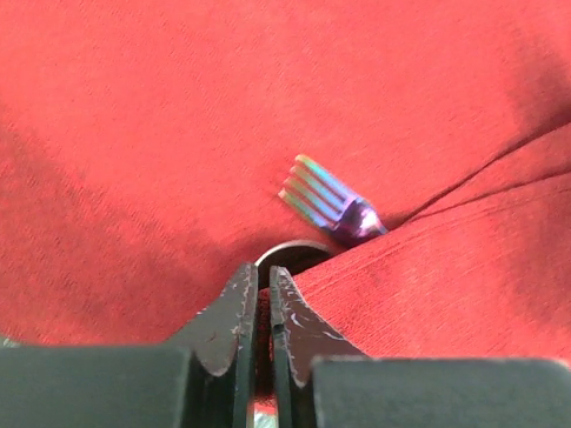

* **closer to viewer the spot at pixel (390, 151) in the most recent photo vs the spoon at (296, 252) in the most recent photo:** The spoon at (296, 252) in the most recent photo
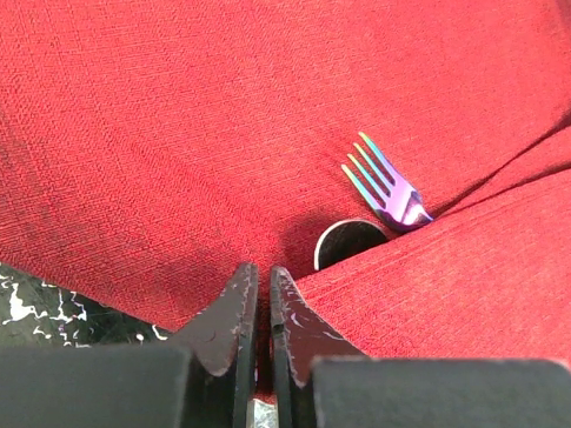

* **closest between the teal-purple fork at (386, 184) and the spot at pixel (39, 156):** The spot at pixel (39, 156)
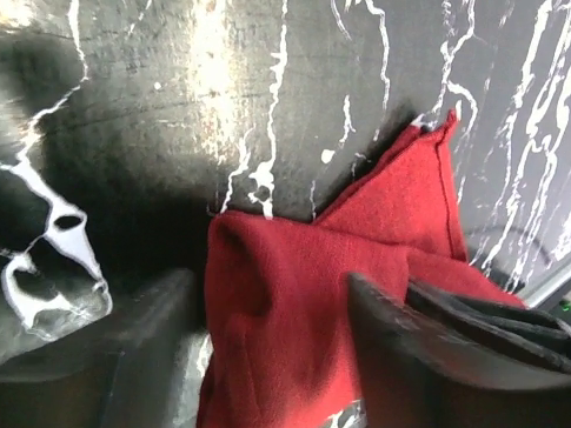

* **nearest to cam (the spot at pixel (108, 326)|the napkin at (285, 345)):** The spot at pixel (108, 326)
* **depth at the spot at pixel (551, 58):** 27 centimeters
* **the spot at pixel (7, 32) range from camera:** 10 centimeters
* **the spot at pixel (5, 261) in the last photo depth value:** 11 centimeters
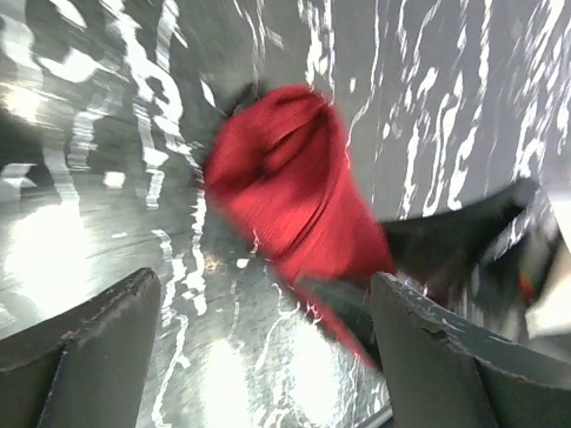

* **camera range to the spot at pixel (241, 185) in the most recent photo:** 23 centimeters
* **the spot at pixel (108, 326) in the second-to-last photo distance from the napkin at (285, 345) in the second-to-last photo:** 7 centimeters
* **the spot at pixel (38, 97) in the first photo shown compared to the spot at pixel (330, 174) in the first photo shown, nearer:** The spot at pixel (38, 97) in the first photo shown
